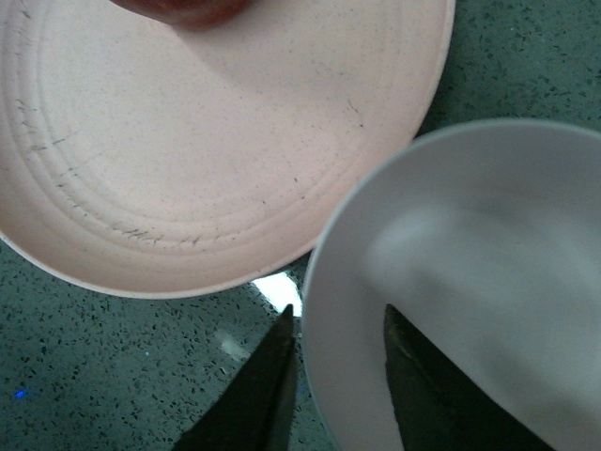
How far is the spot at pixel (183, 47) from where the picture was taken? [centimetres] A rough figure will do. It's about 17 centimetres away.
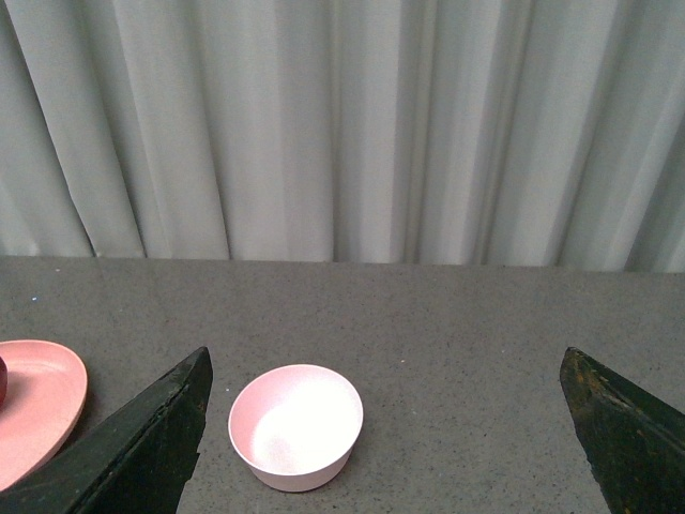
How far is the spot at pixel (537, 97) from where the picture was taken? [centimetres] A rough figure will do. It's about 60 centimetres away.
